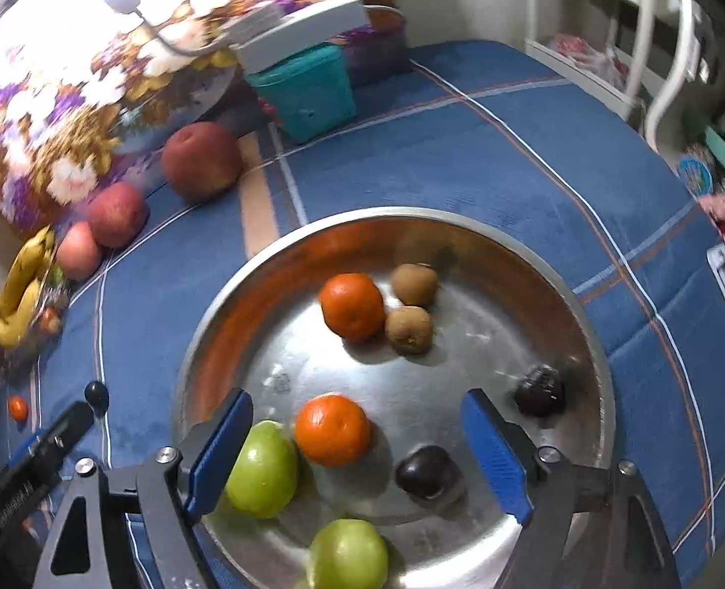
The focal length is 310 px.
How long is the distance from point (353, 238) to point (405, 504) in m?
0.152

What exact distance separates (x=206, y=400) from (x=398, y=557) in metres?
0.143

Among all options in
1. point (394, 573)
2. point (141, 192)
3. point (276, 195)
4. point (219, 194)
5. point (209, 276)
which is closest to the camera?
point (394, 573)

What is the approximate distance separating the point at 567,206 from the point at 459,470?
0.194 m

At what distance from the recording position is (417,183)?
216 mm

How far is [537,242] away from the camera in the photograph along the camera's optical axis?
179mm

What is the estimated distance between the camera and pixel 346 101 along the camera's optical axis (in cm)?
25.2

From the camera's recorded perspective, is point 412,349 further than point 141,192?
No

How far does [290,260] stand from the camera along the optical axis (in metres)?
0.179

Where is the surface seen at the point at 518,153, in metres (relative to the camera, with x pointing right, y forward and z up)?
(0.131, 0.215, 0.119)

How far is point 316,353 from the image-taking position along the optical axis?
0.179 metres

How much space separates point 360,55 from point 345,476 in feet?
1.288

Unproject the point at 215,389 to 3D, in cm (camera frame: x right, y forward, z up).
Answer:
(-8.8, 16.4, -5.7)

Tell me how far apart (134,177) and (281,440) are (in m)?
0.351

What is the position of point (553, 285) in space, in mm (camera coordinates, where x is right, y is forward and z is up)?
(97, 135, 6)

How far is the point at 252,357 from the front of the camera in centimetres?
18.0

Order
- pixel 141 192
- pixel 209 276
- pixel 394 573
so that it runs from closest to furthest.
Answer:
pixel 394 573, pixel 209 276, pixel 141 192

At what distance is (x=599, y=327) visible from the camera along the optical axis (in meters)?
0.149

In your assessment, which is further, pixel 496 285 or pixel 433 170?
pixel 433 170

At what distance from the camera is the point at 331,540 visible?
10.8 centimetres

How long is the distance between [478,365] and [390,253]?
0.269 feet

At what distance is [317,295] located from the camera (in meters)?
0.189

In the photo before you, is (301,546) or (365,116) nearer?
(301,546)
